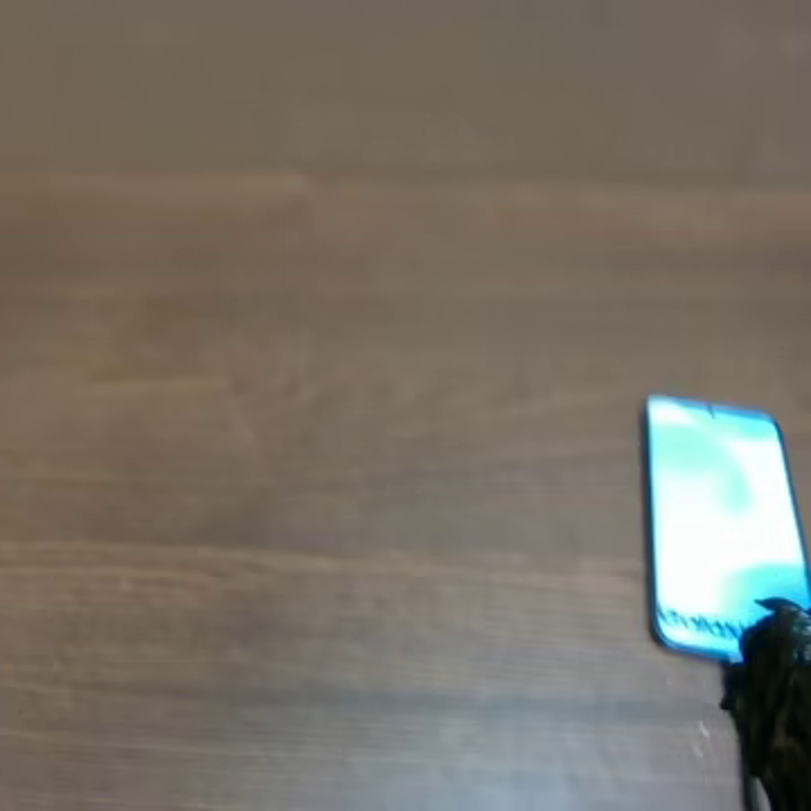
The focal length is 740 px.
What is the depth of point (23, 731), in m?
0.32
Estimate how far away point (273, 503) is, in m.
0.40
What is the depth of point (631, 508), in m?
0.40
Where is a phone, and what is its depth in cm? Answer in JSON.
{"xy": [726, 528], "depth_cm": 37.7}
